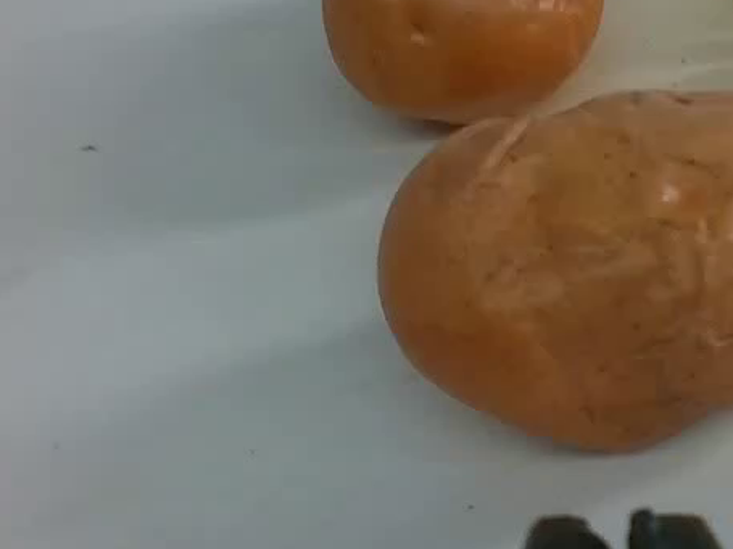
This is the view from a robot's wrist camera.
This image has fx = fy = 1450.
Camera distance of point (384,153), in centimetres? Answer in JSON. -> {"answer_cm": 36.1}
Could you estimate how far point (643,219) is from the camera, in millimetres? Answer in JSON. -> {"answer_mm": 245}
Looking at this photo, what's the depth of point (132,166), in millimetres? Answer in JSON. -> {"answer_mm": 372}
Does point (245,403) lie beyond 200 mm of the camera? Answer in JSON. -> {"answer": true}
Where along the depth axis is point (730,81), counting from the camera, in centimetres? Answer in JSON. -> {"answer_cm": 36.1}
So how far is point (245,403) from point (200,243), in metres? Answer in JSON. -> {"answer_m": 0.053}
